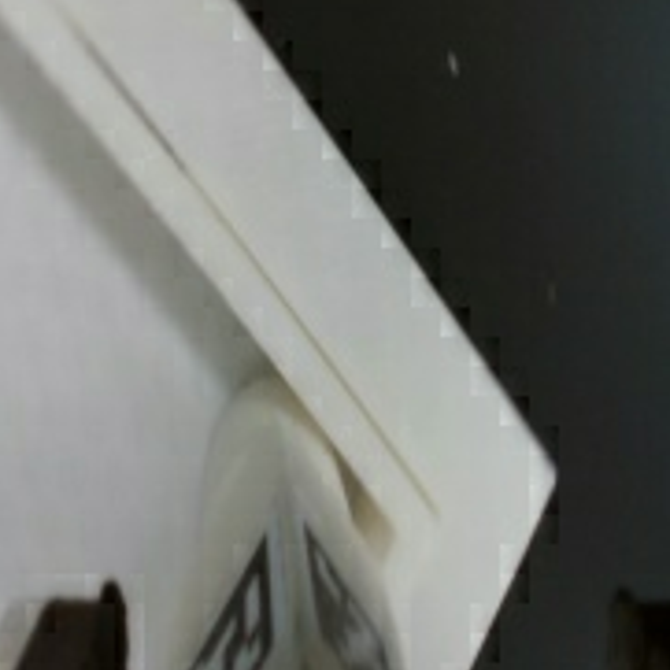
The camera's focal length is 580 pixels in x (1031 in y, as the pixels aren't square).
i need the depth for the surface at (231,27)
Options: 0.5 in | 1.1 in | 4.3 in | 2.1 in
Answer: 4.3 in
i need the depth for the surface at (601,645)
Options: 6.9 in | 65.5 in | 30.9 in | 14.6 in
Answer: 6.9 in
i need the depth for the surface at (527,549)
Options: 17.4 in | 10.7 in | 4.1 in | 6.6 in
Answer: 6.6 in
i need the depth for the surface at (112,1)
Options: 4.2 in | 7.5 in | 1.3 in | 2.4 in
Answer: 4.2 in
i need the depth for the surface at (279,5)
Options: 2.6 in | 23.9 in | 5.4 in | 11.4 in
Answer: 5.4 in
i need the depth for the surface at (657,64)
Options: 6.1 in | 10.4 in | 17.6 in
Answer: 6.1 in
